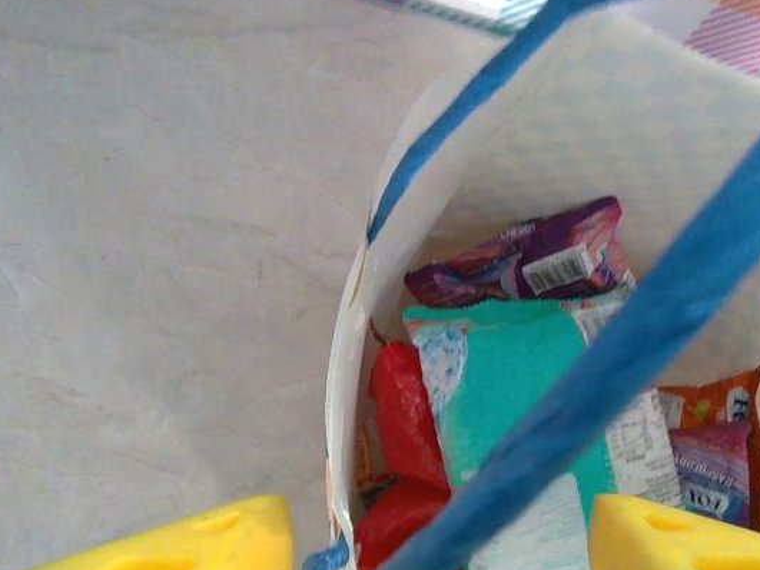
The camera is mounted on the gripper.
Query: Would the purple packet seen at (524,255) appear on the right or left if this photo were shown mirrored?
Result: Left
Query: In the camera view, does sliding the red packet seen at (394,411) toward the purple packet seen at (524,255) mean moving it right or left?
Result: Right
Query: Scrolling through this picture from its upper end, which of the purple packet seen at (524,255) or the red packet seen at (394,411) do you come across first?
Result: The purple packet
